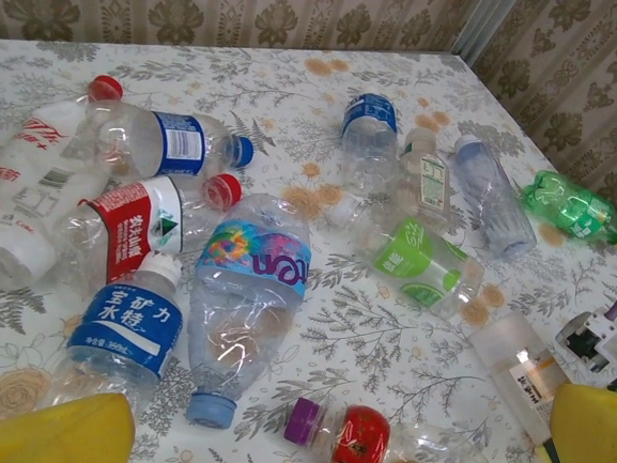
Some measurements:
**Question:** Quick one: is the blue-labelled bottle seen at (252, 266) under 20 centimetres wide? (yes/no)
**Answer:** yes

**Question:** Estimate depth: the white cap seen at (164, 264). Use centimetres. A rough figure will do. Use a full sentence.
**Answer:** Seen from the camera, the white cap seen at (164, 264) lies at a depth of 31 centimetres.

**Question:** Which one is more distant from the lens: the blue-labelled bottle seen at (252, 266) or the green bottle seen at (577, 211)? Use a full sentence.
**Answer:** Comparing how far the blue-labelled bottle seen at (252, 266) and the green bottle seen at (577, 211) are from the camera, the farther is the green bottle.

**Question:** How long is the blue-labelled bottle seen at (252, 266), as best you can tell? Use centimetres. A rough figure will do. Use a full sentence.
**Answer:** Physically, the blue-labelled bottle seen at (252, 266) is about 19 centimetres in length.

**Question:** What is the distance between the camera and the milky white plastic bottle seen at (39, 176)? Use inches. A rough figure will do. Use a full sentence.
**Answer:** Relative to the camera, the milky white plastic bottle seen at (39, 176) sits at a depth of 13 inches.

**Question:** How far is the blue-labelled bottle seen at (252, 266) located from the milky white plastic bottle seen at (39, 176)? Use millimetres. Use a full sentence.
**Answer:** Going straight from the blue-labelled bottle seen at (252, 266) to the milky white plastic bottle seen at (39, 176) covers 186 millimetres.

